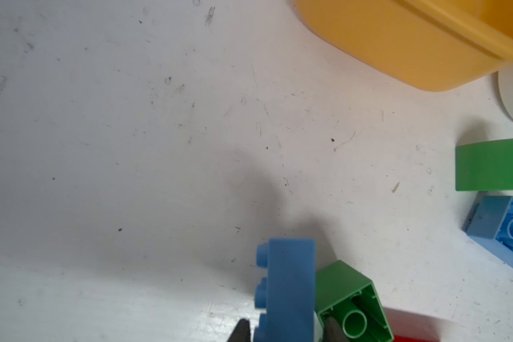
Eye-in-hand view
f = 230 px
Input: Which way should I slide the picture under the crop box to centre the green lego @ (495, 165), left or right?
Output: left
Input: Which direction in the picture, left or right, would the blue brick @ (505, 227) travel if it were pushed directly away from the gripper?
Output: right
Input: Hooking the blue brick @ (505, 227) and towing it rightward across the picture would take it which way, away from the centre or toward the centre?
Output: away from the centre
